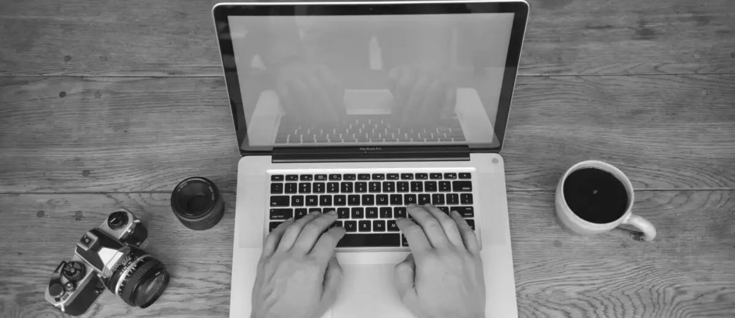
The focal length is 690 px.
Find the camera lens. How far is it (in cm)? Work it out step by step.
Location: (139, 279)
Endpoints: (107, 288), (165, 270)
Size in the image = √((165 - 107)² + (288 - 270)²) = 61 px
True size ≈ 7.2 cm
Depth = focal length · true size / size in the image = 690 · 7.2 / 61 = 81.4 cm
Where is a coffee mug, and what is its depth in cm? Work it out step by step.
Location: (596, 201)
Endpoints: (558, 185), (655, 227)
Size in the image = √((655 - 558)² + (227 - 185)²) = 106 px
True size ≈ 13.0 cm
Depth = focal length · true size / size in the image = 690 · 13.0 / 106 = 84.6 cm
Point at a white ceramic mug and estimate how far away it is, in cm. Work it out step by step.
Location: (598, 228)
Endpoints: (556, 194), (655, 227)
Size in the image = √((655 - 556)² + (227 - 194)²) = 104 px
True size ≈ 12.7 cm
Depth = focal length · true size / size in the image = 690 · 12.7 / 104 = 84.3 cm
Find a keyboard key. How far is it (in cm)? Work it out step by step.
Location: (370, 240)
Endpoints: (337, 244), (400, 239)
Size in the image = √((400 - 337)² + (244 - 239)²) = 63 px
True size ≈ 7.9 cm
Depth = focal length · true size / size in the image = 690 · 7.9 / 63 = 86.5 cm
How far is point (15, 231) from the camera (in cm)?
90.3
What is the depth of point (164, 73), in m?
0.992
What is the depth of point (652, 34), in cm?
100.2
